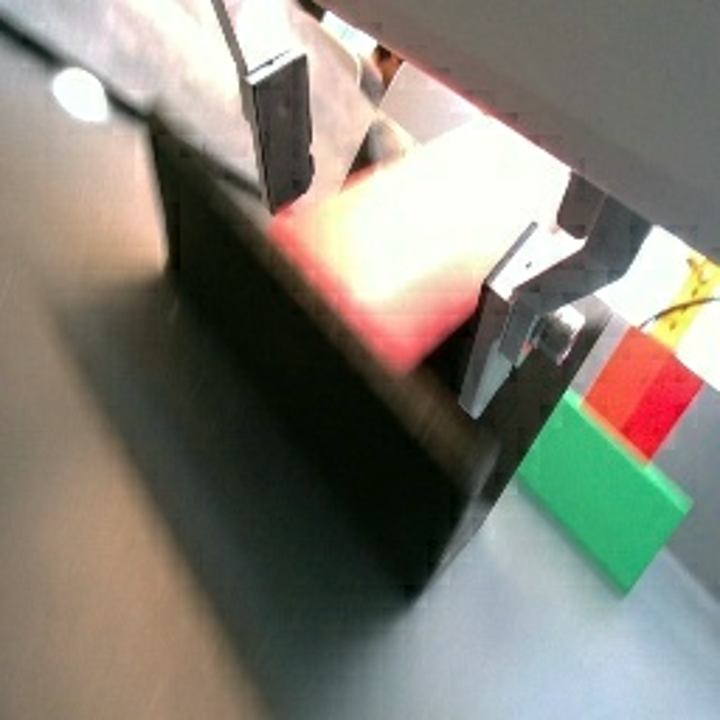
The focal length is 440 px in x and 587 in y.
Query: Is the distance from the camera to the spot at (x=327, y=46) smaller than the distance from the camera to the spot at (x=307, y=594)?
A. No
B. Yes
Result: A. No
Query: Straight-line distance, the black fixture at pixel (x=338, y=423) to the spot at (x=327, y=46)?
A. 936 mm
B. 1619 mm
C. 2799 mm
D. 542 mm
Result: D. 542 mm
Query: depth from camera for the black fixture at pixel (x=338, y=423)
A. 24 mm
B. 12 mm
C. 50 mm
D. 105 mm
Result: D. 105 mm
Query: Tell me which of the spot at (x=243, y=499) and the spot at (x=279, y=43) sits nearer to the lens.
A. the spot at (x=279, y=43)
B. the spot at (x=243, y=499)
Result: B. the spot at (x=243, y=499)
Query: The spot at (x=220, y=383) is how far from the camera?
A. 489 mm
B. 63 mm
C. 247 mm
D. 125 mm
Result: D. 125 mm
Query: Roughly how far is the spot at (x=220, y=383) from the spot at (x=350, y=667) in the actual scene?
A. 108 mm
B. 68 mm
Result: B. 68 mm
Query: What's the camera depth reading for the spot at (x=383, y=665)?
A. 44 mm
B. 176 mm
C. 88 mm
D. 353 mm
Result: C. 88 mm
